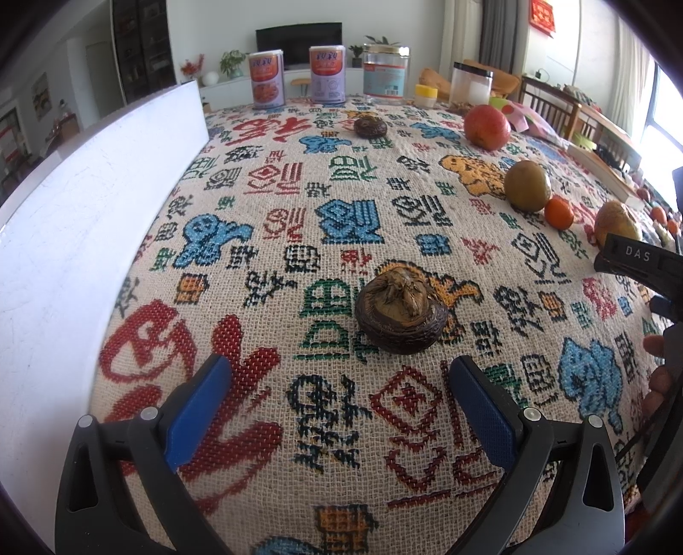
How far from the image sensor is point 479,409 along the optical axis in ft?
0.253

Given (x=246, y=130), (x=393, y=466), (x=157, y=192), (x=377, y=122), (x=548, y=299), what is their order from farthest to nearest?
(x=246, y=130) > (x=377, y=122) > (x=157, y=192) > (x=548, y=299) > (x=393, y=466)

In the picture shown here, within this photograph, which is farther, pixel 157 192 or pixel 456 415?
pixel 157 192

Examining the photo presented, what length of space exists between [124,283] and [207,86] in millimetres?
3037

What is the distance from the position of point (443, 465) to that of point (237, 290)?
0.445 feet

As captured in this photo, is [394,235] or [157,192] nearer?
[394,235]

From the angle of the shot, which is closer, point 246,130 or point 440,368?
point 440,368

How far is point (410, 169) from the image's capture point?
229mm

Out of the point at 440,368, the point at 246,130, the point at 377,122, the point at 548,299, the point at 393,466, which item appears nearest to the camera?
the point at 393,466

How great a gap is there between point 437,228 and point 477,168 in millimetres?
141

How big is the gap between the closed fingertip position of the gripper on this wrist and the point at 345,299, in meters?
0.027

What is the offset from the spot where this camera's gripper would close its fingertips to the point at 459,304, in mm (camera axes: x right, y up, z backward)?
(66, 23, -2)

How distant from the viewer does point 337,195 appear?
0.650 feet

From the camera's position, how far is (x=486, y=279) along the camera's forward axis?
142mm

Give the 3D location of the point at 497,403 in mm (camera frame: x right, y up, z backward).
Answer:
(53, -40, -69)

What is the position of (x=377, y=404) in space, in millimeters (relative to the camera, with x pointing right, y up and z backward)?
(17, -51, -102)

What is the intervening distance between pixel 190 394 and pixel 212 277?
87mm

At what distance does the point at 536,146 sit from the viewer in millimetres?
352

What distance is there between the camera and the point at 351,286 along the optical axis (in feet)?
0.464

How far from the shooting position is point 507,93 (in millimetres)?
1435

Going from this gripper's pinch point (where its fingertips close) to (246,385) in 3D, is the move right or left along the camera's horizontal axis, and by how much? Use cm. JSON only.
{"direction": "left", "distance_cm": 4.0}

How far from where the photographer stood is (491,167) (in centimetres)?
25.3

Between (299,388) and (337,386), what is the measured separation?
17mm

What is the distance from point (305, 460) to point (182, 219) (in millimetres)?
195

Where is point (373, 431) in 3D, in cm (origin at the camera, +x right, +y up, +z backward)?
(1.5, -6.0, -9.4)

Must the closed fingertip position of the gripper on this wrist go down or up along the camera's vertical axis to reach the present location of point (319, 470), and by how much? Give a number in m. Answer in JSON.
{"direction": "down", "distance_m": 0.039}

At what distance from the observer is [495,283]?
0.462ft
